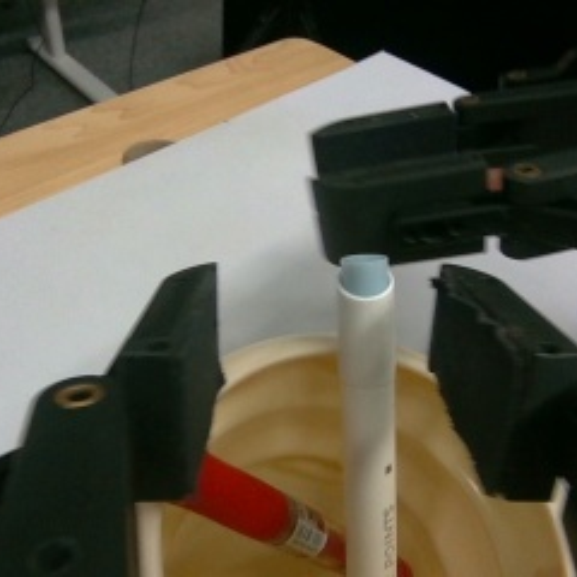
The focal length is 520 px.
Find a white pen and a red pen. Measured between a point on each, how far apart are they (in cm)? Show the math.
White pen: pixel (366, 397), depth ≈ 11.3 cm
Red pen: pixel (251, 508), depth ≈ 10.5 cm
Gap in the image plane ≈ 3.2 cm
Depth gap = 11.3 - 10.5 = 0.8 cm
Distance = sqrt(gap in the image plane^2 + depth gap^2) = sqrt(3.2^2 + 0.8^2) = 3.3 cm
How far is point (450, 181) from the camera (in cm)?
11.6
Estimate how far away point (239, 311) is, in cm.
25.6
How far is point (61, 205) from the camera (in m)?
0.289
